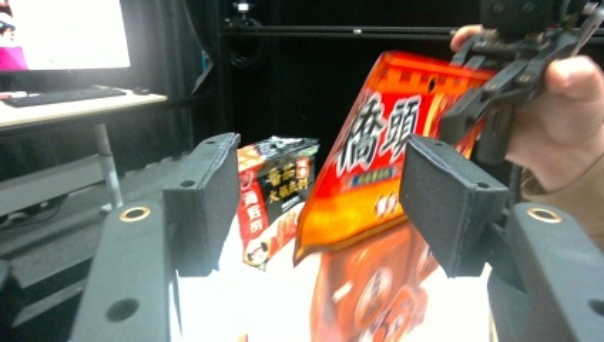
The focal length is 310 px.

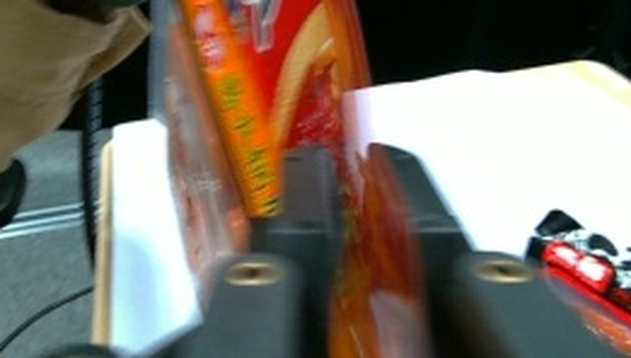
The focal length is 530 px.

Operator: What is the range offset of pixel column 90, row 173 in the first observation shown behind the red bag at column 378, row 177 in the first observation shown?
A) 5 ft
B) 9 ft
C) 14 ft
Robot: A
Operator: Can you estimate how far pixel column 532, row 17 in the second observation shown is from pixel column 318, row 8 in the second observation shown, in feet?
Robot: 5 ft.
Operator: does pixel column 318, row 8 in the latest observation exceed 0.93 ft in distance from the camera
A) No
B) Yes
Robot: A
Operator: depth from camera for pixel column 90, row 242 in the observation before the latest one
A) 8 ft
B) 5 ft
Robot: B
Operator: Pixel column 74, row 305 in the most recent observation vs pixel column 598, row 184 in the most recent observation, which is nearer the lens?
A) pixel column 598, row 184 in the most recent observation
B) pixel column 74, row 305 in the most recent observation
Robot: A
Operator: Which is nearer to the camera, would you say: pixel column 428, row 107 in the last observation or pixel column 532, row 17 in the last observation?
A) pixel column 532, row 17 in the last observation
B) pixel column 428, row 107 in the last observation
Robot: B
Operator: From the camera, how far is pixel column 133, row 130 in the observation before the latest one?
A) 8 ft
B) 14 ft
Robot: A
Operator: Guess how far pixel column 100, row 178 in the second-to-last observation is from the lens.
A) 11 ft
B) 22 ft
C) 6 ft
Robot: C
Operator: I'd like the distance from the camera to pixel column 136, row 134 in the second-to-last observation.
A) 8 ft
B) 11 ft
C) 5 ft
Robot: A
